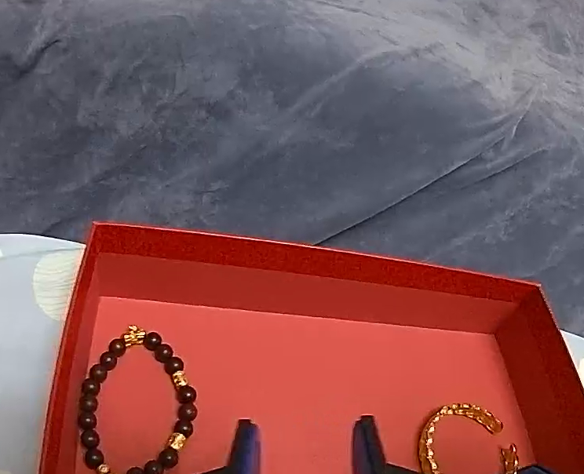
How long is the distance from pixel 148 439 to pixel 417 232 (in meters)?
0.604

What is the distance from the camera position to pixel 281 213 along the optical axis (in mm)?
688

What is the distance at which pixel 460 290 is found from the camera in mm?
251

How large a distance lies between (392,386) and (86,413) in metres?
0.149

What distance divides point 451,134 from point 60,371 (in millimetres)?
631

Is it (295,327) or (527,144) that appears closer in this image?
(295,327)

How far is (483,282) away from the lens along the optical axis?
0.815 ft

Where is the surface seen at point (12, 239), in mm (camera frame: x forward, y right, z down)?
(235, -152, -4)

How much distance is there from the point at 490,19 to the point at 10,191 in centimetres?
93.1

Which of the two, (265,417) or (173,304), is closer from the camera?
(265,417)

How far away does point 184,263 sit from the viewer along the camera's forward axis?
21.8 centimetres

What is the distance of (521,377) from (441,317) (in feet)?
0.199

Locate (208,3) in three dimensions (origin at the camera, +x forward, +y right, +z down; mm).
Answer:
(584, -109, -311)

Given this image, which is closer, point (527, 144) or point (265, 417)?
point (265, 417)

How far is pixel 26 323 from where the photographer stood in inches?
8.02

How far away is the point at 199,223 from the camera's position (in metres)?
0.684

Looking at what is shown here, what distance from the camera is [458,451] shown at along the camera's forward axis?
0.712 feet

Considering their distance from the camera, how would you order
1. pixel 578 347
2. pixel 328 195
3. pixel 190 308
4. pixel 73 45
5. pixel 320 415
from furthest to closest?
pixel 328 195, pixel 73 45, pixel 578 347, pixel 190 308, pixel 320 415

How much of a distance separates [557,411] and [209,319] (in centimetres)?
18.9

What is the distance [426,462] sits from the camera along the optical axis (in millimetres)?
207

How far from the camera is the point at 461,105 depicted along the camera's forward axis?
0.654m

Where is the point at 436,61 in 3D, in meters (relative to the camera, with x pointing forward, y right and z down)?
(0.660, 0.206, -0.262)

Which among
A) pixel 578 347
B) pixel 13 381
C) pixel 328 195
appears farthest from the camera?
pixel 328 195
